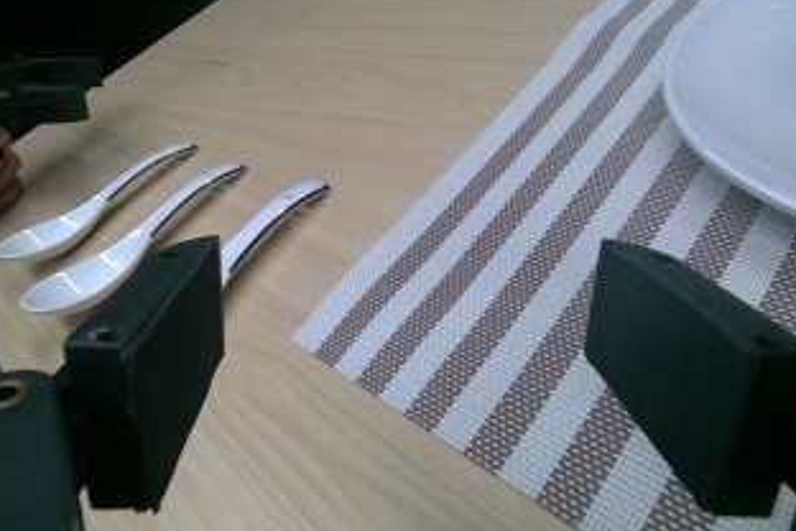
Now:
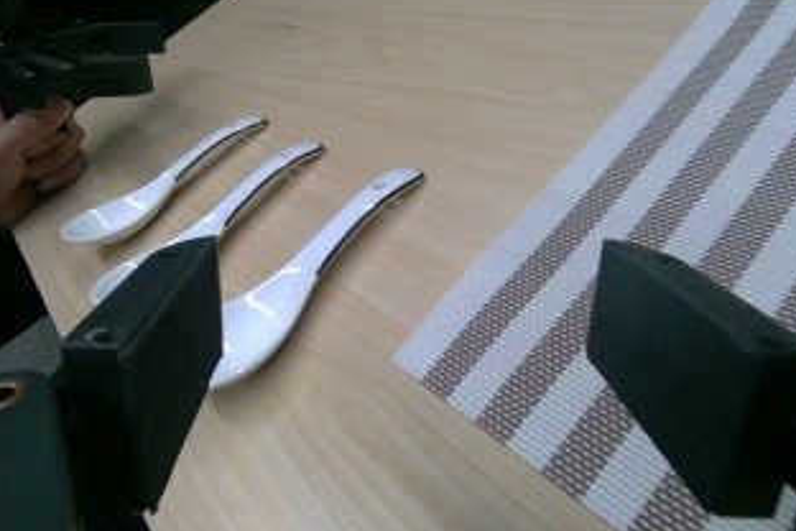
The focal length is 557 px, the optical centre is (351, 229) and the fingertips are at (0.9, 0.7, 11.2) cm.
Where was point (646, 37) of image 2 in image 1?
[517, 68]
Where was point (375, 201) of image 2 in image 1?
[284, 207]
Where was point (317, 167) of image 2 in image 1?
[238, 184]
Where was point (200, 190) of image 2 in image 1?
[130, 209]
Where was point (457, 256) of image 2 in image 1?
[352, 251]
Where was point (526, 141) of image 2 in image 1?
[414, 155]
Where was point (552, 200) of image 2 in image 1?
[431, 201]
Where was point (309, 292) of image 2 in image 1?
[222, 287]
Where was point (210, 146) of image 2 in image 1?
[141, 169]
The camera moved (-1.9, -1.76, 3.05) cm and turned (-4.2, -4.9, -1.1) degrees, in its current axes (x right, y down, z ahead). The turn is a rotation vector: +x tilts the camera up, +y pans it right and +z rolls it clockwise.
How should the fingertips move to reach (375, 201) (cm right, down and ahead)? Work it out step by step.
Same point in image 1: (284, 207)
Lens distortion: small
With the camera's turn undone = (284, 207) rotated by (4.2, 4.9, 1.1) degrees = (333, 165)
Disparity in x = 333 − 375 = -42 px
Pixels from centre = 333 − 351 = -18 px
Depth = (focal length × move right − pixels from centre × move ahead) ÷ disparity = (557 × (-1.9) − (-18) × 3.05) ÷ (-42) = (-1058.3 − (-54.9)) ÷ (-42) = -1003.4 ÷ (-42) = 23.9 cm
Right of the camera = (x − centre x) × depth ÷ focal length = (375 − 351) × 23.9 ÷ 557 = 1.0 cm
Down from the camera = (y − centre y) × depth ÷ focal length = (201 − 229) × 23.9 ÷ 557 = -1.2 cm
From the fingertips = (right, down, depth) − fingertips = (1.0, -1.2, 23.9) − (0.9, 0.7, 11.2) = (0.1, -1.9, 12.7) cm
Between the fingers? no
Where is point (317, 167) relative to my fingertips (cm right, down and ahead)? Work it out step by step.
Same point in image 1: (238, 184)
Lens distortion: small
With the camera's turn undone = (238, 184) rotated by (4.2, 4.9, 1.1) degrees = (287, 142)
Disparity in x = 287 − 317 = -30 px
Pixels from centre = 287 − 351 = -64 px
Depth = (focal length × move right − pixels from centre × move ahead) ÷ disparity = (557 × (-1.9) − (-64) × 3.05) ÷ (-30) = (-1058.3 − (-195.2)) ÷ (-30) = -863.1 ÷ (-30) = 28.8 cm
Right of the camera = (x − centre x) × depth ÷ focal length = (317 − 351) × 28.8 ÷ 557 = -1.8 cm
Down from the camera = (y − centre y) × depth ÷ focal length = (167 − 229) × 28.8 ÷ 557 = -3.2 cm
From the fingertips = (right, down, depth) − fingertips = (-1.8, -3.2, 28.8) − (0.9, 0.7, 11.2) = (-2.7, -3.9, 17.6) cm
Between the fingers? no
